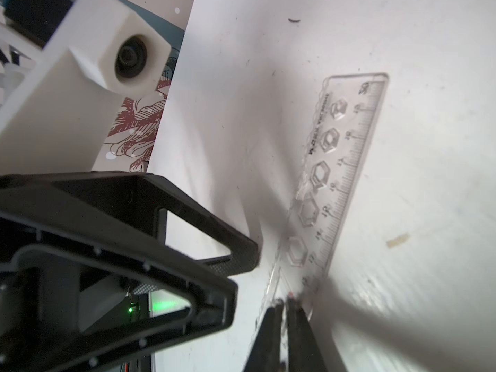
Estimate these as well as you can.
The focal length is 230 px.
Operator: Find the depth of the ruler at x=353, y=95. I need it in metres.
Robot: Approx. 0.093 metres.
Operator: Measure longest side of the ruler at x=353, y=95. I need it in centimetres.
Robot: Approx. 9.3 centimetres.
